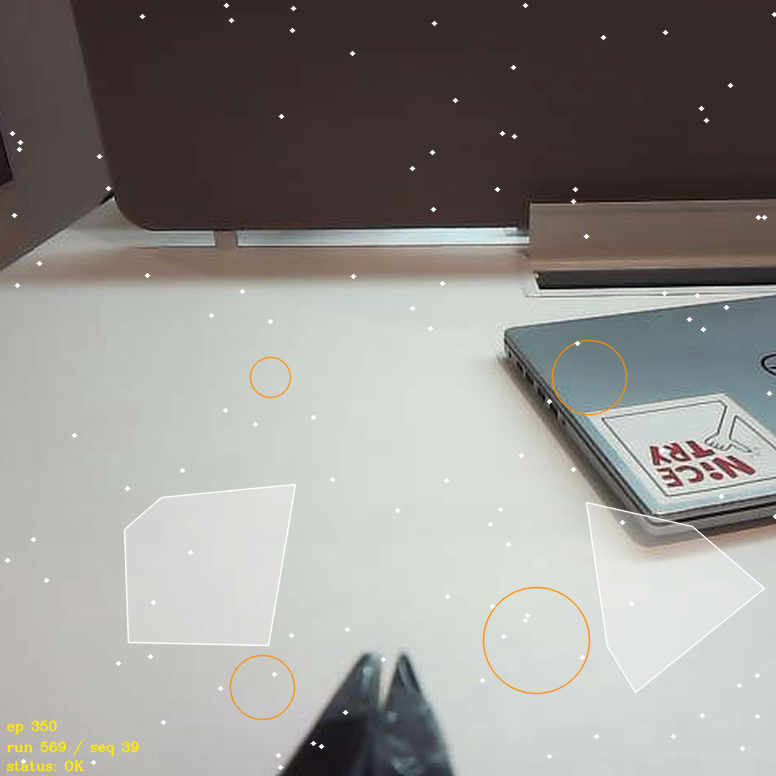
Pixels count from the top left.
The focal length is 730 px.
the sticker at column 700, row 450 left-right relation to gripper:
Right
